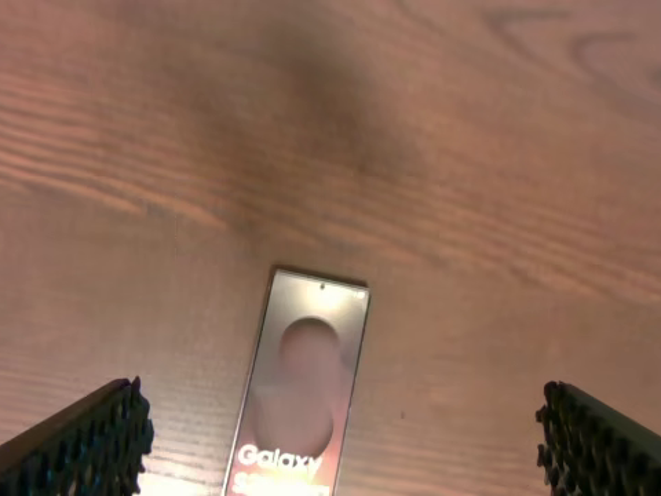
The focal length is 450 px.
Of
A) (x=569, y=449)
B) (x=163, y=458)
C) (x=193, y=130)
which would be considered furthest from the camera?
(x=193, y=130)

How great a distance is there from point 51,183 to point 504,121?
1.220ft

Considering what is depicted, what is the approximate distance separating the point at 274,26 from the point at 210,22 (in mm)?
52

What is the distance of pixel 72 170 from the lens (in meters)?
0.326

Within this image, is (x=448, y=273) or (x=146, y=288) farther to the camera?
(x=448, y=273)

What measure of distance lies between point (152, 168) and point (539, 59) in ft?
1.207

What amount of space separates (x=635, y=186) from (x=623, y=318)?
0.133 metres

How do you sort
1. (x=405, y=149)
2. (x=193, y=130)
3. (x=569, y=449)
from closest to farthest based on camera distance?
(x=569, y=449) → (x=193, y=130) → (x=405, y=149)

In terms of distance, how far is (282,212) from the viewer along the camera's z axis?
1.152ft

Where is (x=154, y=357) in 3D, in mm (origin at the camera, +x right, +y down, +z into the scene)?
(-122, 76, 317)

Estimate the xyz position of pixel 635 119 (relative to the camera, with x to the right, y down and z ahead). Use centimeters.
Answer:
(31.2, -13.2, 43.7)

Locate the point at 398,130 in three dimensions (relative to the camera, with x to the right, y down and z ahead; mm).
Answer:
(59, -101, 382)

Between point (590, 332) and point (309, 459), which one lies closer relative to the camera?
point (309, 459)

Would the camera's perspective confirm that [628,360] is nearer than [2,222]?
No

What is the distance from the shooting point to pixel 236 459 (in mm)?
316

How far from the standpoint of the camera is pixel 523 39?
424mm

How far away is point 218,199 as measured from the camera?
0.343m

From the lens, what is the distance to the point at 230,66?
1.184ft

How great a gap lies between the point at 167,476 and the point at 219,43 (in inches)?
12.75

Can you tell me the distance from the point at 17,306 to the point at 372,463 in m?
0.271

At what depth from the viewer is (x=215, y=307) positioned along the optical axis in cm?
33.0

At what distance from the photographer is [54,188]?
32.2 cm

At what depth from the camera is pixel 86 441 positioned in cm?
7.8
